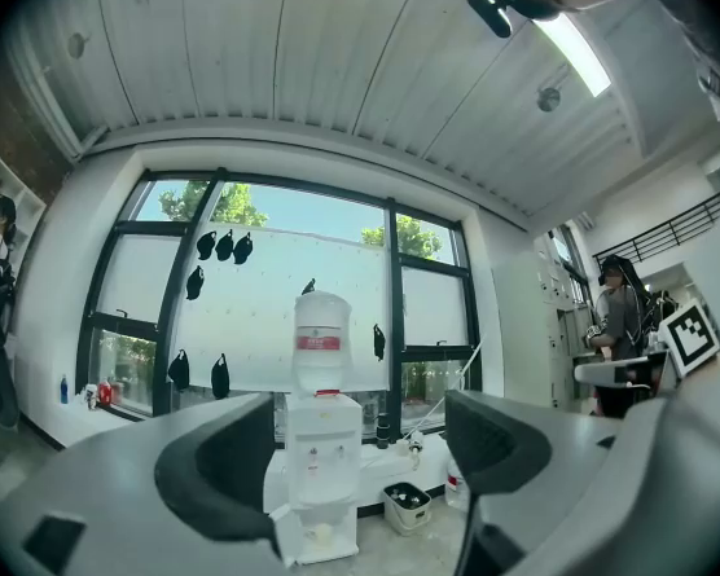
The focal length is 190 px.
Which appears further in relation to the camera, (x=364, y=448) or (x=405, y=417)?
(x=405, y=417)

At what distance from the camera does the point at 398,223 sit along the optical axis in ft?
6.560

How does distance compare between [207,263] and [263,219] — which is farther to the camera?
[263,219]

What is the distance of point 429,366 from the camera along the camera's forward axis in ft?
5.279

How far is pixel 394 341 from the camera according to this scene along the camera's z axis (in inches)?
58.77

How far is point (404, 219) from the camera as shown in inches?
81.16

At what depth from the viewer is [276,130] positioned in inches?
53.42

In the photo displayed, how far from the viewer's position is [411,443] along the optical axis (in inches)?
42.91

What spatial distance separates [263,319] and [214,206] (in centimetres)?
117.7

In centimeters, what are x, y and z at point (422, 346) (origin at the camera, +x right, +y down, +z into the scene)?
(52.6, 48.9, 155.1)

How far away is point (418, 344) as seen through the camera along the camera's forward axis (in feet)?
5.075

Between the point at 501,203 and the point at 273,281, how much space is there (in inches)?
109.18

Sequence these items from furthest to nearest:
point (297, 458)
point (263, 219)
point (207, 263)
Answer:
point (263, 219), point (207, 263), point (297, 458)

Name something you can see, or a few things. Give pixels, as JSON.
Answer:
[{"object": "cup", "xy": [319, 530]}]

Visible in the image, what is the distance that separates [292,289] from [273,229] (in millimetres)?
566

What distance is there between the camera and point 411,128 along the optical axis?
1.483 meters

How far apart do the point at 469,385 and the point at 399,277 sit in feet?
4.289

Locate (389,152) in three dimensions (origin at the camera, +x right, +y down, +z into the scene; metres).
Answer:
(0.275, -1.308, 1.655)
